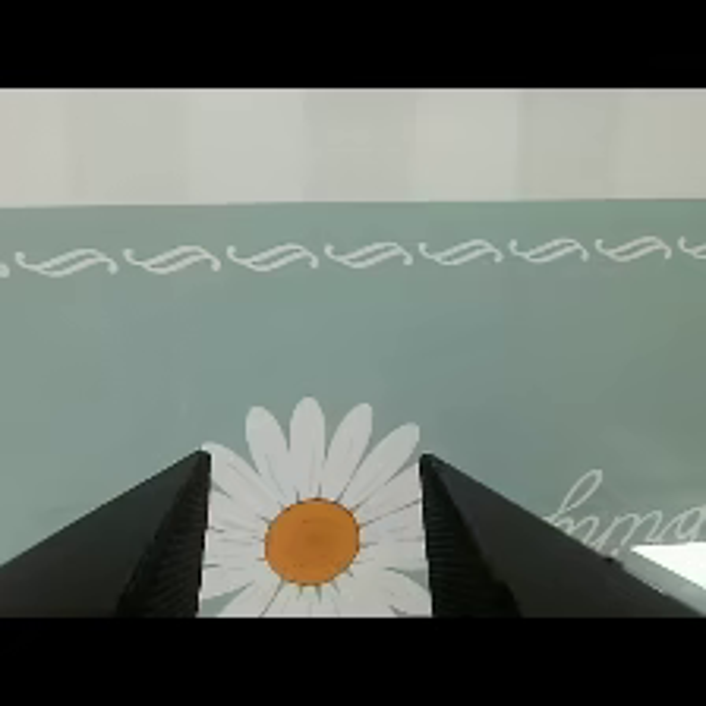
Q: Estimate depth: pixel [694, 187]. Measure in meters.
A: 0.293 meters
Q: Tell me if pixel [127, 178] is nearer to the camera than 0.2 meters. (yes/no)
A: No
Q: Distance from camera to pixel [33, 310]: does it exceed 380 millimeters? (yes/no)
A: No
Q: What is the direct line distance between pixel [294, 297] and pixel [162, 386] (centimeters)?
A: 5.7 centimeters
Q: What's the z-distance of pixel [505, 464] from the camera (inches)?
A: 12.1 inches
